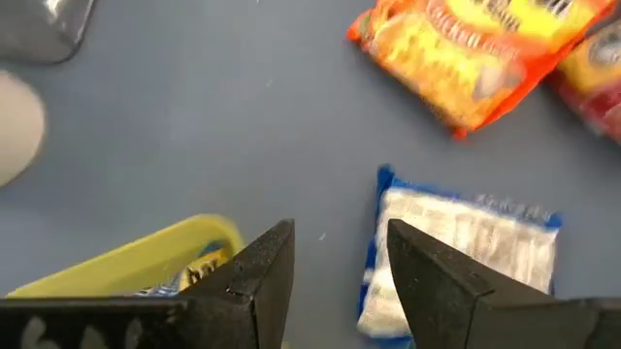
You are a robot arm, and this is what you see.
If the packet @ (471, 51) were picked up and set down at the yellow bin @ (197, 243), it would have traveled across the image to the left.
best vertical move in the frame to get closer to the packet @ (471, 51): up
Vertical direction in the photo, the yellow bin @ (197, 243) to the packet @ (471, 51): up.
